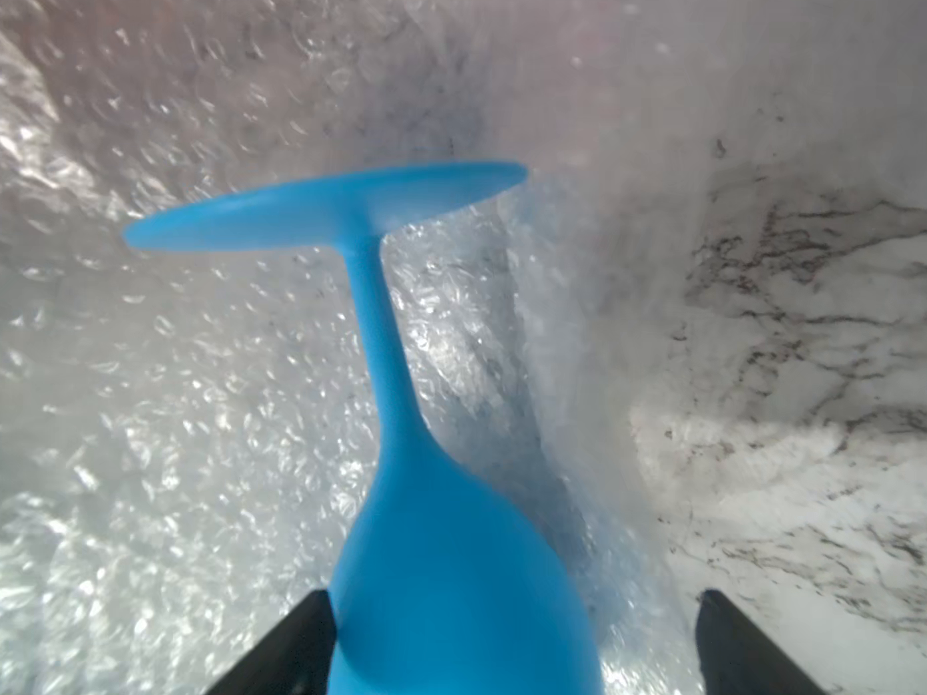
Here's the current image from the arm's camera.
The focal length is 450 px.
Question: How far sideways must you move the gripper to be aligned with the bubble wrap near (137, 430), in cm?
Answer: left 15.7 centimetres

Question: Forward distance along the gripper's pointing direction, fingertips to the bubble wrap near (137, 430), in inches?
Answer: approximately 3.5 inches

